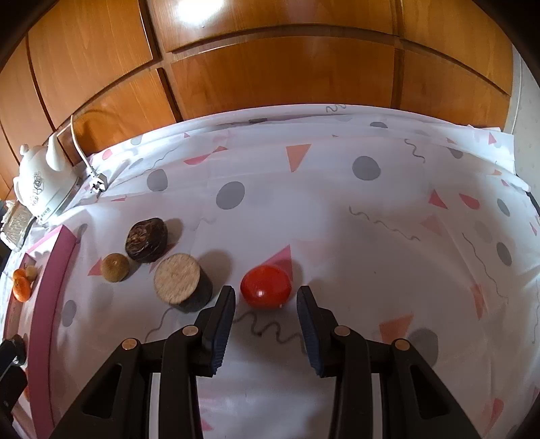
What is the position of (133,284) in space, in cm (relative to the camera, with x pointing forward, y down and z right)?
(14.8, 4.2, -11.3)

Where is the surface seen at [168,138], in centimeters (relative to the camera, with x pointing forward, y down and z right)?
(30.4, -16.7, -16.8)

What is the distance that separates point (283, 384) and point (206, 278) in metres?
0.08

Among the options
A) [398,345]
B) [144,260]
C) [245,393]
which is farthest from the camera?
[144,260]

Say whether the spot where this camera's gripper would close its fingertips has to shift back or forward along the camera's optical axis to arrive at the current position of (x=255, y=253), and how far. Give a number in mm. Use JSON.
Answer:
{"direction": "forward", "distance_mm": 25}

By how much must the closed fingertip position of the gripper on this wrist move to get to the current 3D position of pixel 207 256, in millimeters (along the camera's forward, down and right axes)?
(29, -20, -47)

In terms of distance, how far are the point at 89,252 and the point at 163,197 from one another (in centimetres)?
11.3

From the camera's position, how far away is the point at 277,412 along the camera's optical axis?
0.08 meters

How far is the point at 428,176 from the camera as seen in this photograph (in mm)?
165

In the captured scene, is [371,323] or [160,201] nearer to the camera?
[371,323]

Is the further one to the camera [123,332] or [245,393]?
[123,332]

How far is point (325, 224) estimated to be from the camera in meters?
0.16

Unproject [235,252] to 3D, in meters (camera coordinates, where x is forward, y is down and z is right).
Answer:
(0.157, 0.013, -0.023)

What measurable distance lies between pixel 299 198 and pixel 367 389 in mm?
155

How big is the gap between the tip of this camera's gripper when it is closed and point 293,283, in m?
0.02

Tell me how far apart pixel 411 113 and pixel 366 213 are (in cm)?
26.6

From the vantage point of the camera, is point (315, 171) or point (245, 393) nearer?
point (245, 393)

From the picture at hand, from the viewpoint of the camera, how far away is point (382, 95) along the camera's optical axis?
24.5 cm

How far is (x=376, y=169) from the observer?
0.18 meters

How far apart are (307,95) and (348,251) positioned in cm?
26.5

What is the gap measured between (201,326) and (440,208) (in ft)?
0.74

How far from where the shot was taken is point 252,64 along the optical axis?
235mm

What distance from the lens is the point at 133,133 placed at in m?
0.32

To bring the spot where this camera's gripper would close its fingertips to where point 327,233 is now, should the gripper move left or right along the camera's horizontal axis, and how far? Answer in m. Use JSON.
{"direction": "right", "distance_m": 0.046}

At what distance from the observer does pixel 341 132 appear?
0.785ft

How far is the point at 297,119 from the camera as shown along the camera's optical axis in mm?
275

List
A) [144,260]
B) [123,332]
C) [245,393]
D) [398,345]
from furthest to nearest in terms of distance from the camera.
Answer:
[144,260] > [123,332] > [245,393] > [398,345]
